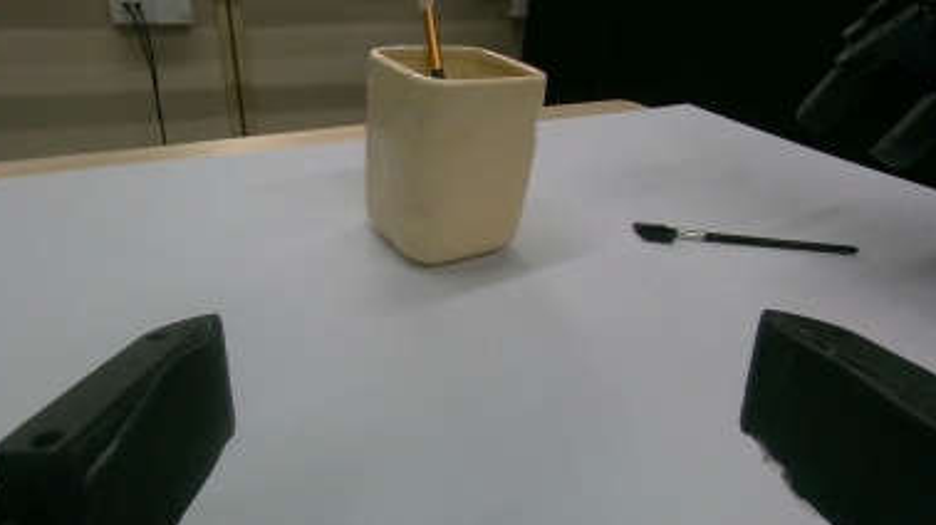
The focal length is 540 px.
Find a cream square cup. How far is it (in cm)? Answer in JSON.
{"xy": [454, 149], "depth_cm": 27.7}
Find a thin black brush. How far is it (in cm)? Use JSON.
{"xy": [744, 238], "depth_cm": 38.4}
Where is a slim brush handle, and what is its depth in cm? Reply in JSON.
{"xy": [432, 38], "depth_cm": 31.8}
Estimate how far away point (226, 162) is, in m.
0.430
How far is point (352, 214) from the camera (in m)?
0.374
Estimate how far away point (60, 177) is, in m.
0.385
